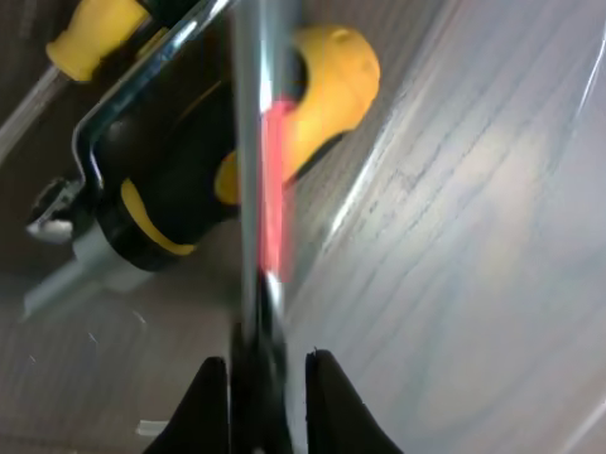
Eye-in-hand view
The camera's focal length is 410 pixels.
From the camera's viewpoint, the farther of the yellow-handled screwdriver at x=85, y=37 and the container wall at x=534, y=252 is the container wall.
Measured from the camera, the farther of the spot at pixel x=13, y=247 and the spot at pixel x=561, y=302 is the spot at pixel x=561, y=302.
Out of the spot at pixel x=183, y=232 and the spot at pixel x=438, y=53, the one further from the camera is the spot at pixel x=438, y=53.
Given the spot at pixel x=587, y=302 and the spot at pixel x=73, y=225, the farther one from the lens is the spot at pixel x=587, y=302.
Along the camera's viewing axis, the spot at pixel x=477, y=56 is 0.123 metres out.
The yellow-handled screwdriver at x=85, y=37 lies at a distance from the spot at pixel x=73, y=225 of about 0.044 metres.
